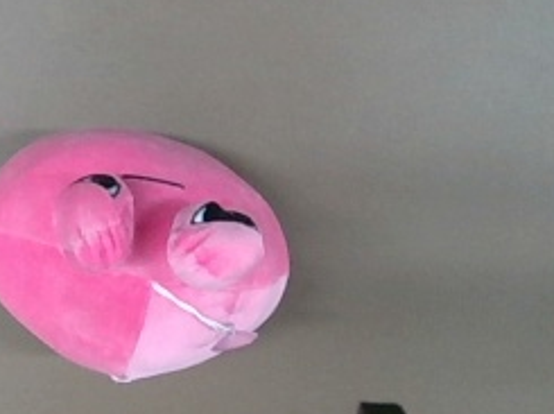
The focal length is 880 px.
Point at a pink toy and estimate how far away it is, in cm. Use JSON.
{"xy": [127, 247], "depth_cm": 44.7}
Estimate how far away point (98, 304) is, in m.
0.472
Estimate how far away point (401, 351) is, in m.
0.622
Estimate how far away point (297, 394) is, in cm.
62.0
